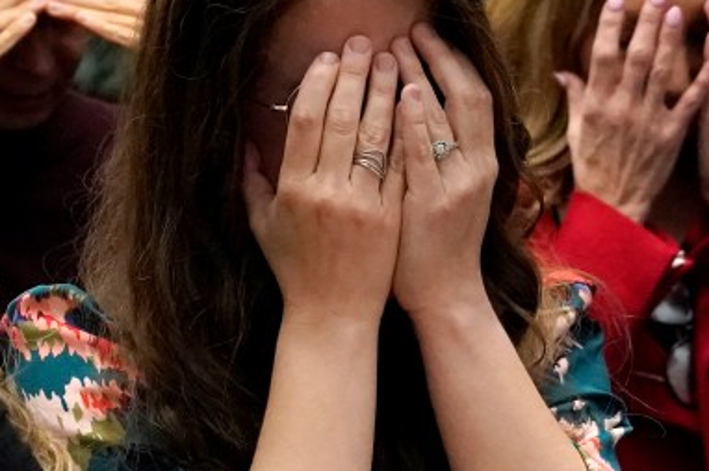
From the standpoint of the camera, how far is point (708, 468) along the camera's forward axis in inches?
67.0

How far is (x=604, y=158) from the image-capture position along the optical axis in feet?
5.69

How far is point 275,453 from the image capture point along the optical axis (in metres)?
1.17

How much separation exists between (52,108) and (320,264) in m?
0.75

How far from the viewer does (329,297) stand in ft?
4.01

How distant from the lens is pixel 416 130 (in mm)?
1255

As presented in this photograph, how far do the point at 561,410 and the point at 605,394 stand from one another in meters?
0.04

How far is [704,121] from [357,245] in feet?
2.05

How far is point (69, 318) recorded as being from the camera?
1283mm

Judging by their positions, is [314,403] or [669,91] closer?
[314,403]

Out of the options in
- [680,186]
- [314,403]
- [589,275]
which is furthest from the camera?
[680,186]

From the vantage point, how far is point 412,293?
4.11ft

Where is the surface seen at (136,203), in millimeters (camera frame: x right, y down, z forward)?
(-140, -21, 1314)

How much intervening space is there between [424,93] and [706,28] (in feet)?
1.97

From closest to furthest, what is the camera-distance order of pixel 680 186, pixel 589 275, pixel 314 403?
pixel 314 403 < pixel 589 275 < pixel 680 186

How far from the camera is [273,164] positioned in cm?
129

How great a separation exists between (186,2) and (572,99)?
1.89 ft

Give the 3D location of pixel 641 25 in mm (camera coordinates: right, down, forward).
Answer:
(239, -176, 1749)

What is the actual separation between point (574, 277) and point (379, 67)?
278 mm

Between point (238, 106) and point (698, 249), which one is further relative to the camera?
point (698, 249)

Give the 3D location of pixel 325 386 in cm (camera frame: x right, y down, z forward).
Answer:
(-2, 9, 119)

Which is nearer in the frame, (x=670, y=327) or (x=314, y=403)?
(x=314, y=403)

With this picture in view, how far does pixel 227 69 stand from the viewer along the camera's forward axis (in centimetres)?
126
